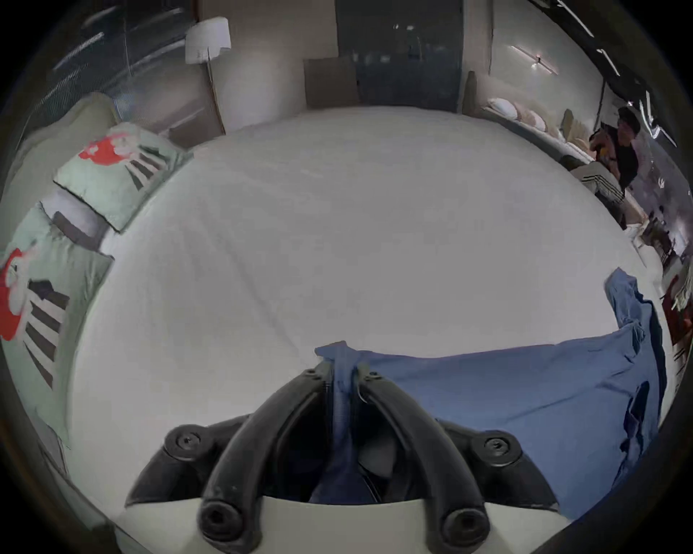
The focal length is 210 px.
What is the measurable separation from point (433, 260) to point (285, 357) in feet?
0.514

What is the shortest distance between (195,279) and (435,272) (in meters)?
0.255

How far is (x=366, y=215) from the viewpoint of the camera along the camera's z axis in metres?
0.229

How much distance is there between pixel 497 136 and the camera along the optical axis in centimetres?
51.7

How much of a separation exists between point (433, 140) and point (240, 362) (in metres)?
0.560

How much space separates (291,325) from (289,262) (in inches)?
2.63

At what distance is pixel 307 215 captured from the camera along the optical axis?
0.774 feet

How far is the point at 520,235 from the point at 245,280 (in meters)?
0.330

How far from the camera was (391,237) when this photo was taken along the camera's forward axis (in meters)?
0.205

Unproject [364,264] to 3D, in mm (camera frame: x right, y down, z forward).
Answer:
(16, -11, 188)

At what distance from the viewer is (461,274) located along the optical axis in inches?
6.85

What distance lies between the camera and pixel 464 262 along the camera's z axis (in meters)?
0.182

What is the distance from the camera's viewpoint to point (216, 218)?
25.7cm

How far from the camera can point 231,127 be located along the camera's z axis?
1602 mm

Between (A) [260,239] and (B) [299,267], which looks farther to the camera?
(A) [260,239]

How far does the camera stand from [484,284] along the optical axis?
0.166 meters

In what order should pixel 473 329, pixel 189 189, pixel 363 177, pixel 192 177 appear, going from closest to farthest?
pixel 473 329 < pixel 363 177 < pixel 189 189 < pixel 192 177

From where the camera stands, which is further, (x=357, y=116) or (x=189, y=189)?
(x=357, y=116)

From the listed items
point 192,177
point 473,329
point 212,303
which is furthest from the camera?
point 192,177

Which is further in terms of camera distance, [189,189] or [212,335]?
[189,189]

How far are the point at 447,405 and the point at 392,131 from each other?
22.23 inches

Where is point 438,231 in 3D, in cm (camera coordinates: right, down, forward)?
(10.0, -4.9, 20.8)

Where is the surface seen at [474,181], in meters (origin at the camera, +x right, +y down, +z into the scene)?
(0.212, -0.158, 0.276)
